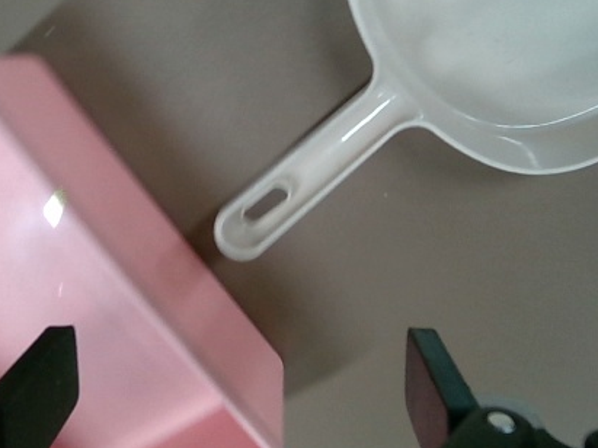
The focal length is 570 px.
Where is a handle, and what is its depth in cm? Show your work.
Location: (335, 149)
Opposite edges: (219, 249), (401, 93)
Apparent size = sqrt((401 - 219)^2 + (249 - 93)^2) = 240 px
True size: about 14.0 cm
Depth = focal length * true size / apparent size = 570 * 14.0 / 240 = 33.2 cm
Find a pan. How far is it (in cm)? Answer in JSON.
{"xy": [528, 32], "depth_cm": 34.6}
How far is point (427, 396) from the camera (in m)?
0.128
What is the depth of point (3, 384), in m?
0.119
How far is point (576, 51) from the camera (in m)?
0.345
